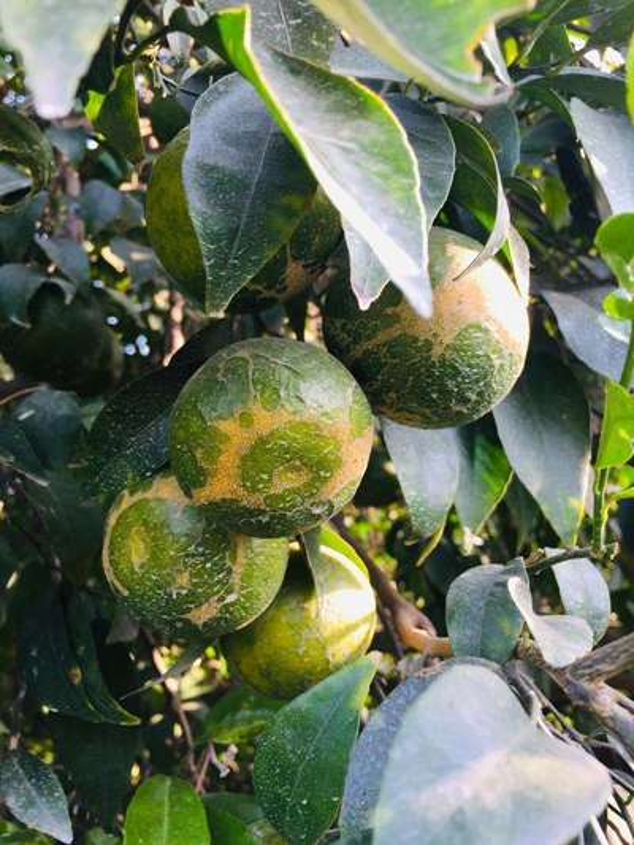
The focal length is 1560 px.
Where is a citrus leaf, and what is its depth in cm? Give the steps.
Pixel: (339, 145)
Endpoints: (229, 11), (428, 313)
Apparent span = √((428 − 229)² + (313 − 11)²) = 362 px
Real span ≈ 9.9 cm
Depth = focal length × real span ÷ apparent span = 1560 × 9.9 ÷ 362 = 42.7 cm
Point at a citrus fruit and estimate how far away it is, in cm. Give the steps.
Pixel: (438, 344)
Endpoints: (349, 368), (525, 309)
Apparent span = √((525 − 349)² + (368 − 309)²) = 186 px
Real span ≈ 6.9 cm
Depth = focal length × real span ÷ apparent span = 1560 × 6.9 ÷ 186 = 57.9 cm
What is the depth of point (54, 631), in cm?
75.1
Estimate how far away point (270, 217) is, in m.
0.508
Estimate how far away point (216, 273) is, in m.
0.497
